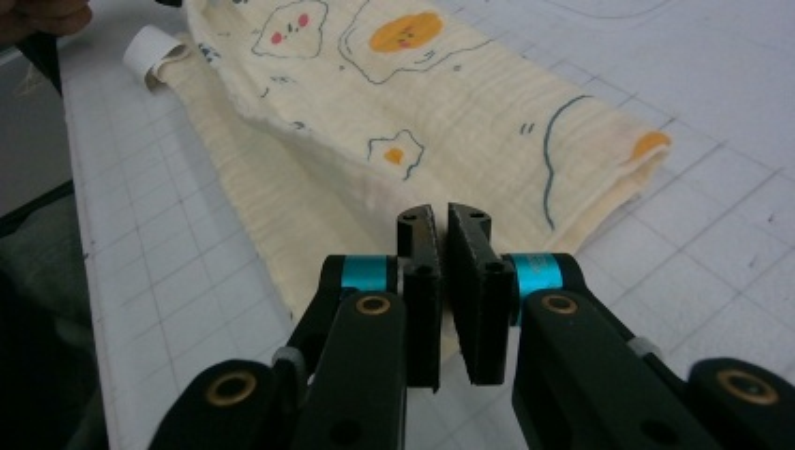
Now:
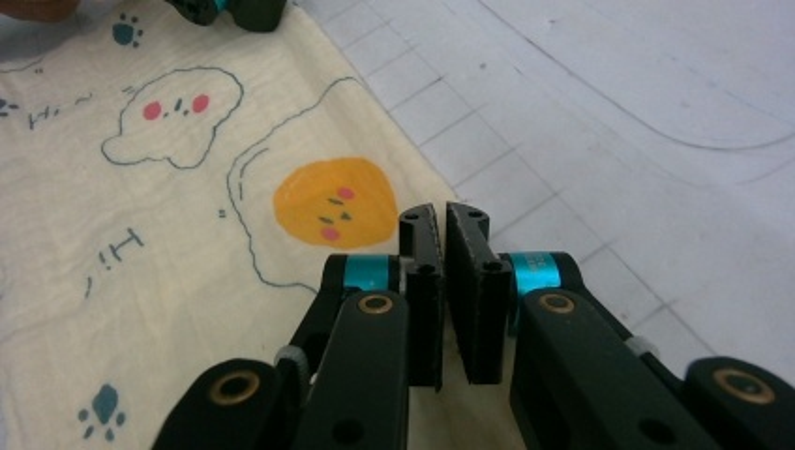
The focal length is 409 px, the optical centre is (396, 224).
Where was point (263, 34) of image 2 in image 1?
out of view
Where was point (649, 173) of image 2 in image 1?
[584, 31]
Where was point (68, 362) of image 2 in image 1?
[244, 156]
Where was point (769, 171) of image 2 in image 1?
[644, 22]
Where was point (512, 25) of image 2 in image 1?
out of view
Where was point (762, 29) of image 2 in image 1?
out of view
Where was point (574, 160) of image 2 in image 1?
[543, 31]
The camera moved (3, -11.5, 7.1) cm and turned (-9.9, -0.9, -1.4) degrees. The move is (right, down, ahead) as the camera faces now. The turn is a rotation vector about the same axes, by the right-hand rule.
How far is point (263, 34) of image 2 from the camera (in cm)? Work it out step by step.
Match in image 1: out of view, so can't triangulate
Depth: about 17.1 cm
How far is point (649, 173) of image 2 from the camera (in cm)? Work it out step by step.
Match in image 1: (584, 31)
Lens distortion: small
With the camera's turn undone = (584, 31) rotated by (9.9, 0.9, 1.4) degrees = (618, -61)
Shift in y = -61 - 173 = -234 px
Pixels from centre = -61 - 224 = -285 px
Depth = (focal length * move down - pixels from centre * move ahead) / shift = (409 * (-11.5) - (-285) * 7.1) / (-234) = (-4703.5 - (-2023.5)) / (-234) = -2680 / (-234) = 11.5 cm
